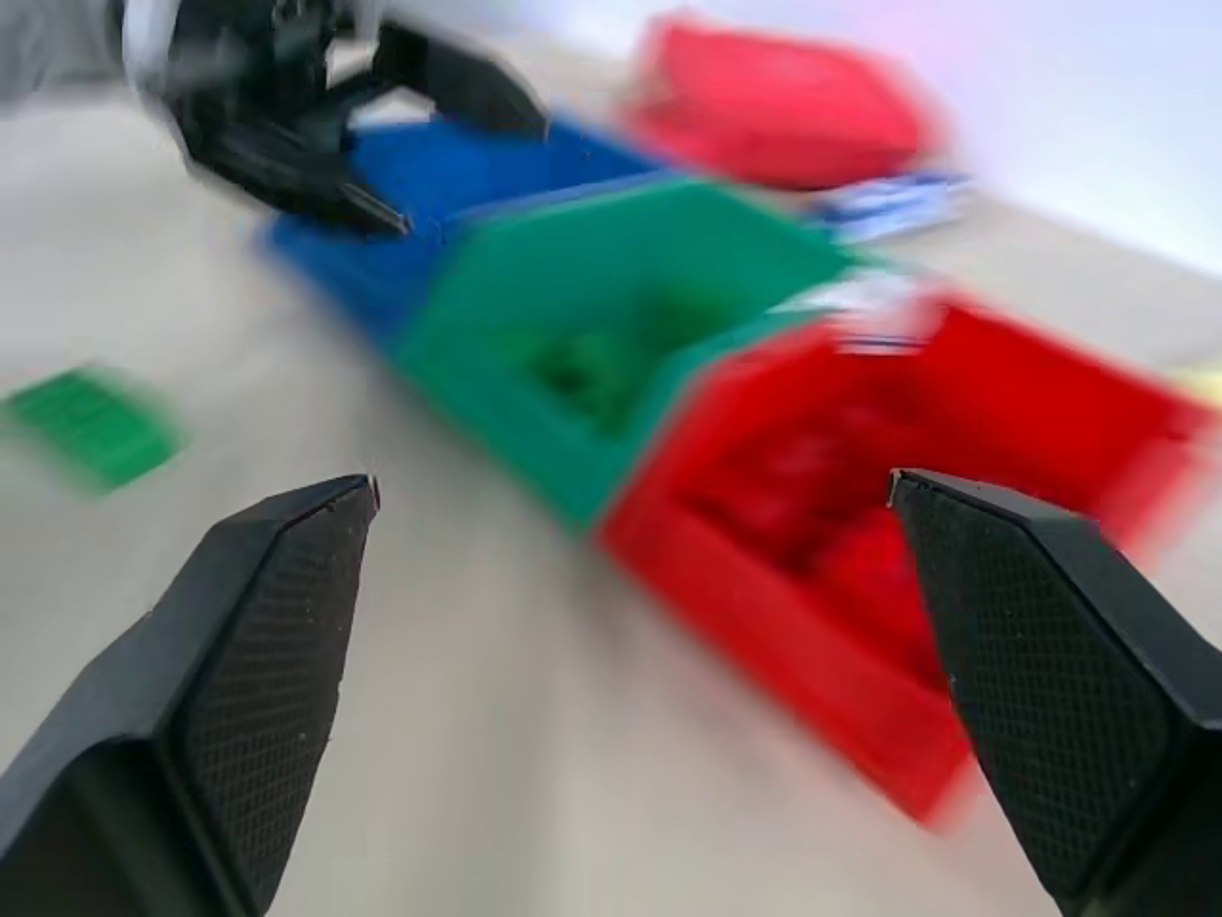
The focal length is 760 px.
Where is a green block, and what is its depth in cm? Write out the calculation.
Position in the image: (83, 415)
Opposite edges: (65, 461), (120, 386)
Size in pixels = sqrt((120 - 65)^2 + (461 - 386)^2) = 93 px
Real size ≈ 3.6 cm
Distance from the camera = focal length * real size / size in pixels = 760 * 3.6 / 93 = 29.4 cm
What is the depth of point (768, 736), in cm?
21.7
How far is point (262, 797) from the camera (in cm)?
6.6
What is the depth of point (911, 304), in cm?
29.3
